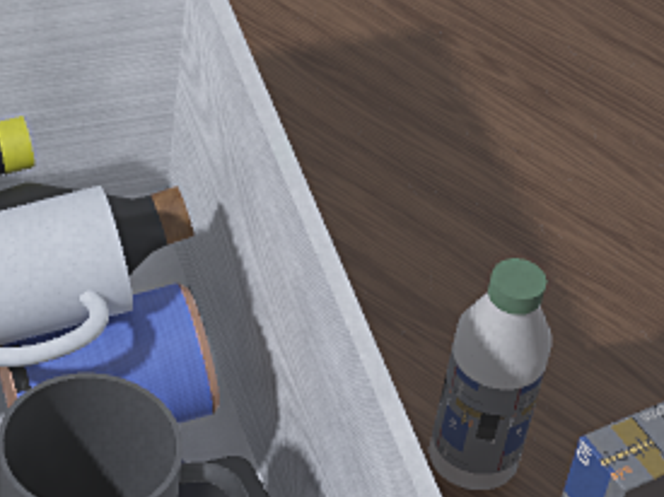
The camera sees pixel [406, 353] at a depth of 1.58 m.
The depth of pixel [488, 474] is 1.51 m.
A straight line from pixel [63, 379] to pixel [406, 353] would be 0.35 m long.
